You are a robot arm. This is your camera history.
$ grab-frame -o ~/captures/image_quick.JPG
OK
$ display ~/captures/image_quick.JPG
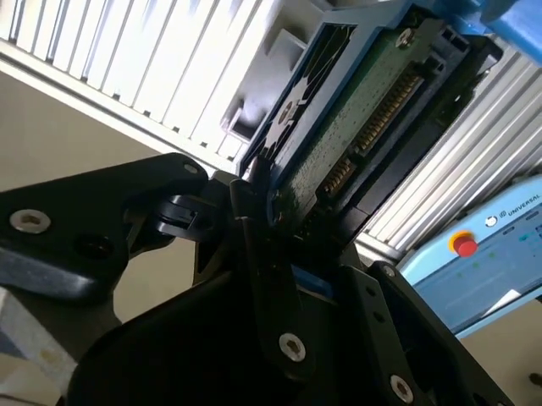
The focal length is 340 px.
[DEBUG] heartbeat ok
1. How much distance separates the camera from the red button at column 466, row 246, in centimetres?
46.0 cm
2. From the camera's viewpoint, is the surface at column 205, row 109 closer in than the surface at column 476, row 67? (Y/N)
N
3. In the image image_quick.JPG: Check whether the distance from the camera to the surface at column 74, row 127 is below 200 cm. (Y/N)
Y
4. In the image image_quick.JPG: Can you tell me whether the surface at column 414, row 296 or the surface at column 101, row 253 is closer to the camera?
the surface at column 101, row 253
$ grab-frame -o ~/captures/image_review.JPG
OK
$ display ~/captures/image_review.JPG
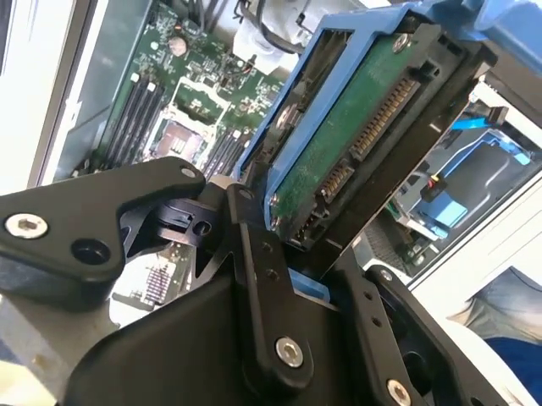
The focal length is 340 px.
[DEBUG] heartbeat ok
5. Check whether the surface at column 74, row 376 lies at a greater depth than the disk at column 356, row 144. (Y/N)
N
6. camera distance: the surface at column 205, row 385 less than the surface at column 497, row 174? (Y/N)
Y
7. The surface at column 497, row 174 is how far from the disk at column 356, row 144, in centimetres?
35.1 cm
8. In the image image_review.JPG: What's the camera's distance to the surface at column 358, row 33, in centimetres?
11.8 cm
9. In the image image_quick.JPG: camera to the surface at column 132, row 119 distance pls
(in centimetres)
42.9 cm
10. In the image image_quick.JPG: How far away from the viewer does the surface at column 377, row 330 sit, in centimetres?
8.3 cm
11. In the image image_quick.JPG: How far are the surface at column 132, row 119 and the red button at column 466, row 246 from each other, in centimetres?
47.9 cm
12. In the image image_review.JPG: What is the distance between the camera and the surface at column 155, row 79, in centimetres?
41.8 cm
